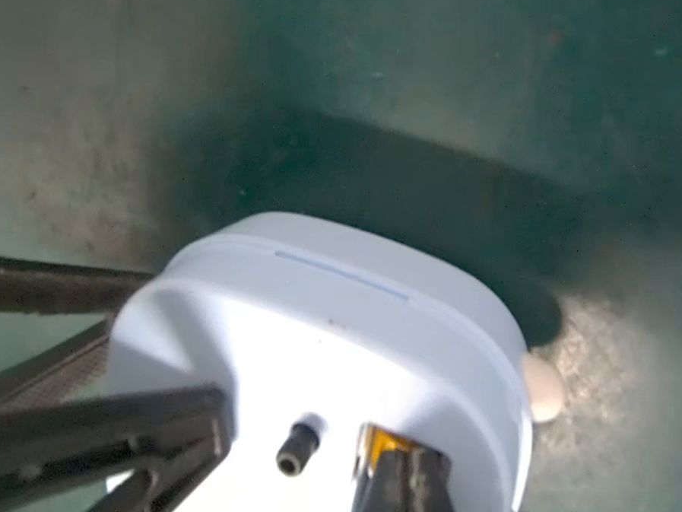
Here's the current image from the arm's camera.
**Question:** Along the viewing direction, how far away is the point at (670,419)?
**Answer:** About 11.8 cm from the camera.

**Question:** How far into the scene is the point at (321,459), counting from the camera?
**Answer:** Somewhere near 11.1 cm.

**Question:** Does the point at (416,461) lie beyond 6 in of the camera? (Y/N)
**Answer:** N

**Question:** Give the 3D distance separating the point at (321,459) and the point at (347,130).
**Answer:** That's roughly 6.9 cm.

